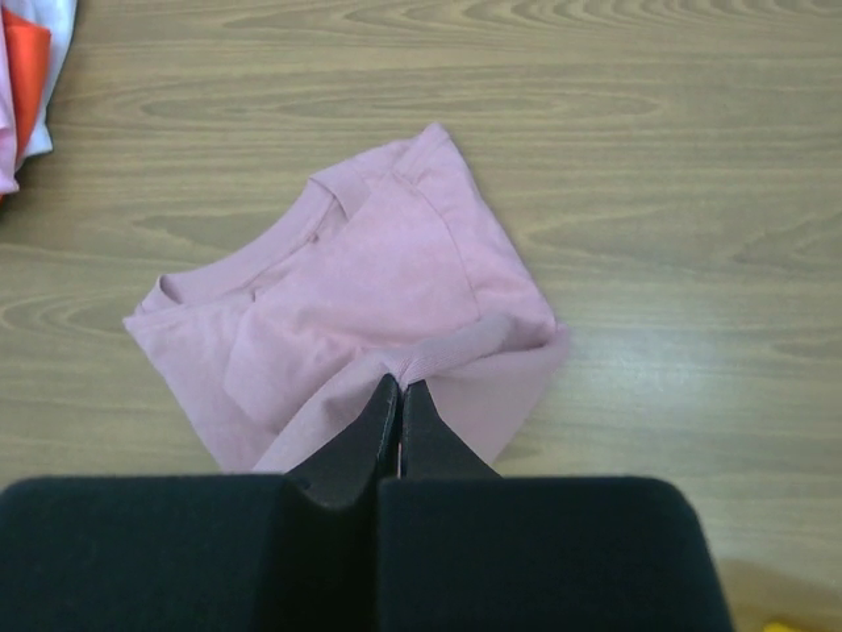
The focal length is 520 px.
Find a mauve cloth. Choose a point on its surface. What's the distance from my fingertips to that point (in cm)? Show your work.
Where the fingertips would meet: pixel (403, 387), depth ≈ 14.9 cm
Mauve cloth: pixel (390, 273), depth ≈ 35.4 cm
Ahead = object depth - fingertip depth = 35.4 - 14.9 = 20.5 cm
Right of the fingertips ≈ -1.8 cm
Down from the fingertips ≈ -5.1 cm
Straight-line distance = sqrt(ahead^2 + right^2 + down^2) = sqrt(20.5^2 + (-1.8)^2 + (-5.1)^2) = 21.2 cm
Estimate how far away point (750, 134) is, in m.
0.346
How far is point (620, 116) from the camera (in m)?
0.358
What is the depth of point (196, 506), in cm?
3.3
